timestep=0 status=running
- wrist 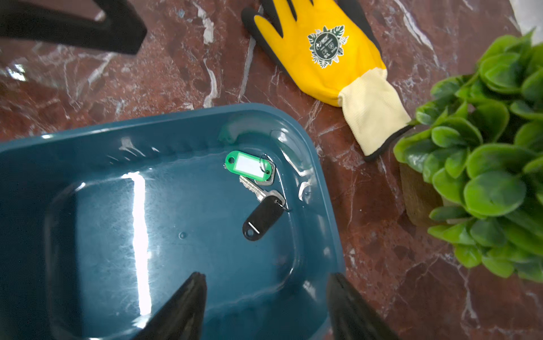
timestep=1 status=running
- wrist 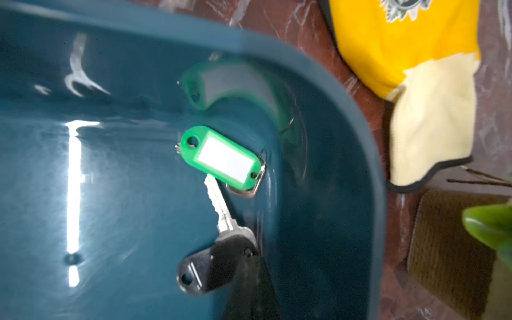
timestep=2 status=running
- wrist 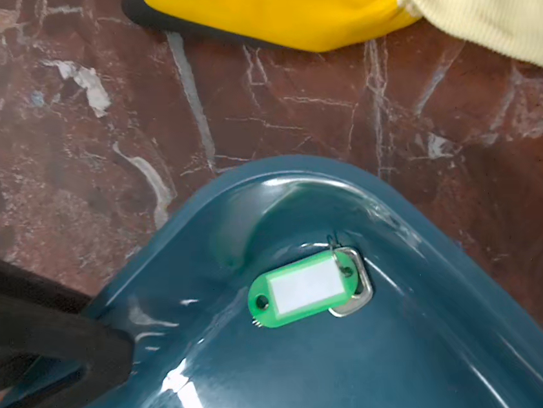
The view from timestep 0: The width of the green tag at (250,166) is 21 millimetres.
